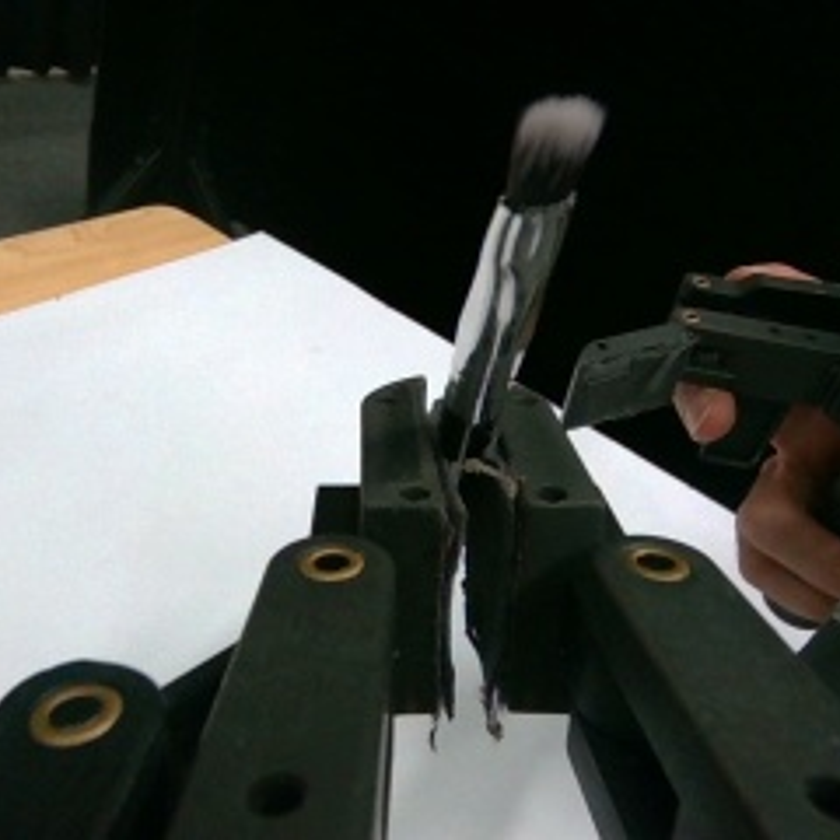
<question>Let me know the length of the brush @ <561, 124>. Measure in meters.</question>
<answer>Approximately 0.040 metres.</answer>
<question>What is the direct line distance between the brush @ <561, 124> and the silver ferrule @ <523, 236> in meters?</question>
<answer>Approximately 0.011 metres.</answer>
